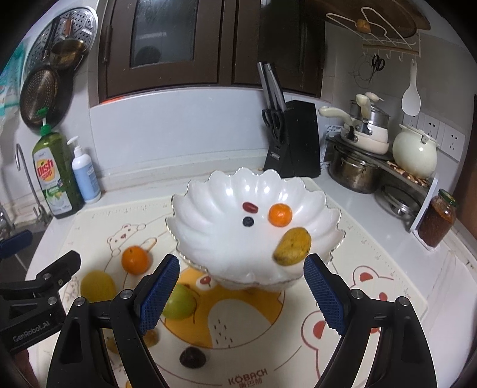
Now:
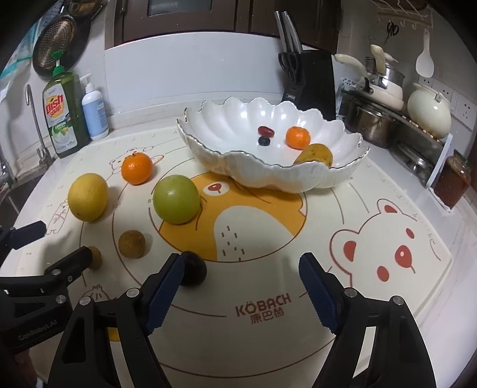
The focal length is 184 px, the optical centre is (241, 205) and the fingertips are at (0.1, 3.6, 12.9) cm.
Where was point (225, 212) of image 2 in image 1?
[215, 306]
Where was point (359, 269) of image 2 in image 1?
[325, 345]
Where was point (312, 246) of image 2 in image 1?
[286, 331]
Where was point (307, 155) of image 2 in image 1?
[286, 247]
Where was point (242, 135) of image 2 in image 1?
[228, 212]
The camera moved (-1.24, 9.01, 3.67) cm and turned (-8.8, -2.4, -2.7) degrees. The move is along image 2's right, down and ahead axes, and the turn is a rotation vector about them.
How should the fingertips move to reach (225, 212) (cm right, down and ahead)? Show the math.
Match in image 1: (215, 306)
Lens distortion: too large to triangulate
Depth by eye ≈ 19.8 cm
Right of the camera = (x - centre x) · depth / focal length = (225 - 241) · 19.8 / 184 = -1.7 cm
Down from the camera = (y - centre y) · depth / focal length = (212 - 205) · 19.8 / 184 = 0.8 cm
From the fingertips = (right, down, depth) - fingertips = (-1.7, 0.8, 19.8) - (0.1, 3.6, 12.9) = (-1.8, -2.8, 6.9) cm
Would the fingertips close on that exact spot? no
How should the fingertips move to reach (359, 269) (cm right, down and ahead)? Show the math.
Match in image 1: (325, 345)
Lens distortion: too large to triangulate
Depth by eye ≈ 15.0 cm
Right of the camera ≈ 11.9 cm
Down from the camera ≈ 6.5 cm
From the fingertips = (right, down, depth) - fingertips = (11.9, 6.5, 15.0) - (0.1, 3.6, 12.9) = (11.8, 2.9, 2.1) cm
Would the fingertips close on that exact spot? no
